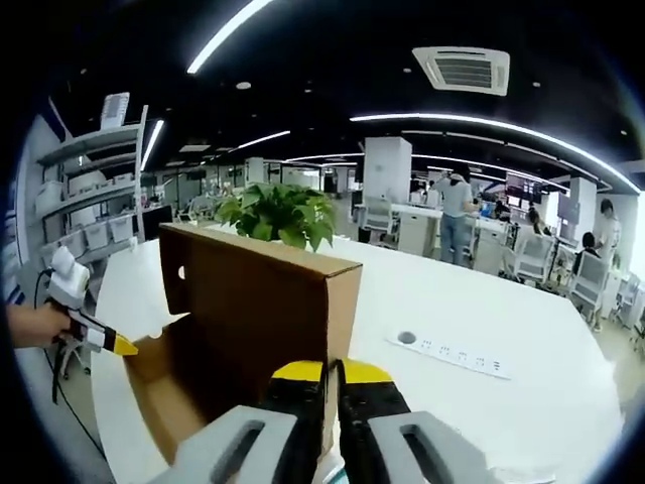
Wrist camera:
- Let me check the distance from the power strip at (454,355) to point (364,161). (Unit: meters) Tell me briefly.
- Just about 5.62 m.
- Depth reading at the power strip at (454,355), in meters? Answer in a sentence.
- The camera is 0.35 m from the power strip at (454,355).
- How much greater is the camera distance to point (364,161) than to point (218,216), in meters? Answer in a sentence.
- That's about 4.61 m.
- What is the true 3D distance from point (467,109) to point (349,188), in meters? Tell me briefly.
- Close to 3.65 m.
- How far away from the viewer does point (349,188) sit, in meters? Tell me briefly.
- Approximately 5.49 m.
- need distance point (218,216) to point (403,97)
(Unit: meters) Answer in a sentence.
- My estimate is 3.60 m.
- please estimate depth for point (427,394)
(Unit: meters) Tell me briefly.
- Estimated at 0.27 m.
